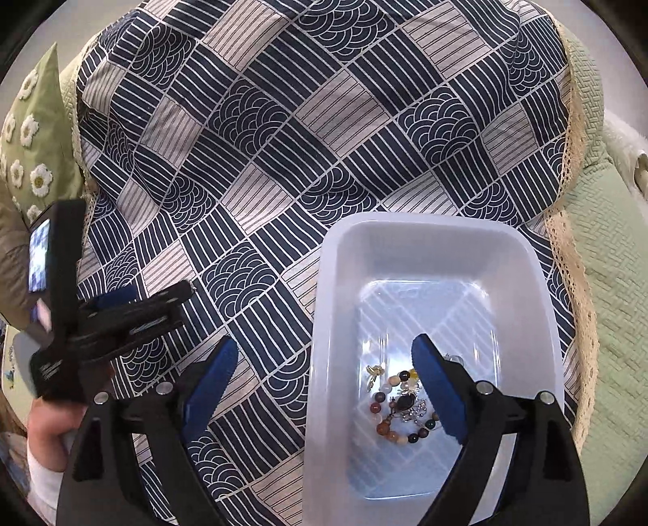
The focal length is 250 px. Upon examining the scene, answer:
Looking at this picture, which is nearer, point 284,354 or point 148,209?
point 284,354

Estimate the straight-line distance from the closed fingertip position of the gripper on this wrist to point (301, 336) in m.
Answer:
0.108

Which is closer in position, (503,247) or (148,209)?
(503,247)

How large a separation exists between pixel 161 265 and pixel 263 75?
26.1cm

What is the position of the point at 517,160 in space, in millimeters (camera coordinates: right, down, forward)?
(246, -137, 220)

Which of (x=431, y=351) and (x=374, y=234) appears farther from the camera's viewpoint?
(x=374, y=234)

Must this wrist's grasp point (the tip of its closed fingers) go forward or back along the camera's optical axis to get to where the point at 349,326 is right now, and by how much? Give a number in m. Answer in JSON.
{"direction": "forward", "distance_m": 0.078}

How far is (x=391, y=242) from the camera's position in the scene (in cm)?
22.0

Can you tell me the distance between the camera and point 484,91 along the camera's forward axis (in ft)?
0.555

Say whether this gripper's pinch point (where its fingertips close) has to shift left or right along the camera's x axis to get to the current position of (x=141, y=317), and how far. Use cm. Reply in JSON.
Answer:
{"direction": "left", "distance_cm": 11.7}

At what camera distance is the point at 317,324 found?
167mm

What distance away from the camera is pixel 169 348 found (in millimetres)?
229

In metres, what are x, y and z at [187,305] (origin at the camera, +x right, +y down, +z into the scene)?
(-0.153, 0.042, 0.253)

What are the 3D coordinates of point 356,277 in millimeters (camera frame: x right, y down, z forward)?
(32, 8, 235)

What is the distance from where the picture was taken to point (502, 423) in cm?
4.9

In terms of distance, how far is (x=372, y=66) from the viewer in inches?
7.12

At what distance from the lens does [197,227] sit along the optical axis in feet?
0.999

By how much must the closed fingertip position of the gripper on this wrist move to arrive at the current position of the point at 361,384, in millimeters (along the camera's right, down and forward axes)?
(34, 67, 76)

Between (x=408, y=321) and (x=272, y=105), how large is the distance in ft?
0.859

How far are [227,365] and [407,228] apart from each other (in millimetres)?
178

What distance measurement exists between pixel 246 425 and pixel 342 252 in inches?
7.14

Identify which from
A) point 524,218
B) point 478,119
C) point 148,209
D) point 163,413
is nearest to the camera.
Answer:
point 163,413

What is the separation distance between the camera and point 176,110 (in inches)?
8.39

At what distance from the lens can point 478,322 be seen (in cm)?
22.3

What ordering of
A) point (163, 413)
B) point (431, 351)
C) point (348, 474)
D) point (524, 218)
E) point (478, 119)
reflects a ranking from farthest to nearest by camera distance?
point (524, 218) → point (478, 119) → point (348, 474) → point (431, 351) → point (163, 413)

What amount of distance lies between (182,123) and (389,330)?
32.7 centimetres

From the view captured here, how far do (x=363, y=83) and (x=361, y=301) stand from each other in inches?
8.74
